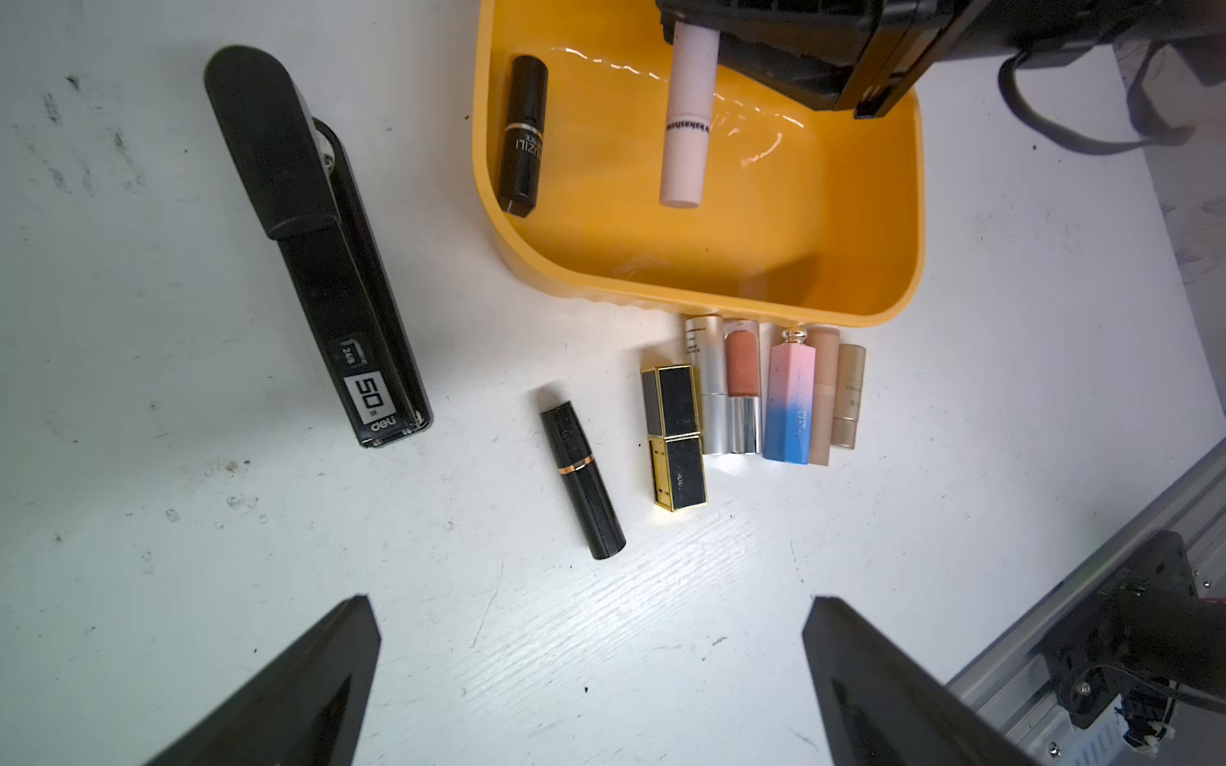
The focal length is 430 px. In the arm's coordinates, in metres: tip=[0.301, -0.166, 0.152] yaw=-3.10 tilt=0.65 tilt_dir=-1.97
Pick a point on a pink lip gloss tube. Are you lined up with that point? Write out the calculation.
Pink lip gloss tube: at (789, 389)
Where the gripper would land if lowered straight down: (523, 509)
Gap right in the image: about 0.159 m
Gap up in the image: about 0.061 m
Image right, in the arm's axes = (cos(yaw), sin(yaw)) = (cos(-3.10), sin(-3.10)) = (-0.999, -0.042)
Image up, in the arm's axes = (-sin(yaw), cos(yaw)) = (0.042, -0.999)
Move = gap right * image right + gap up * image up = 0.159 * (-0.999, -0.042) + 0.061 * (0.042, -0.999) = (-0.156, -0.068) m
Target = tip + move = (0.301, -0.166) + (-0.156, -0.068) = (0.145, -0.234) m
Length of the move = sqrt((-0.156)^2 + (-0.068)^2) = 0.170 m
Lined up (within 0.02 m)? 0.170 >= 0.02, so no
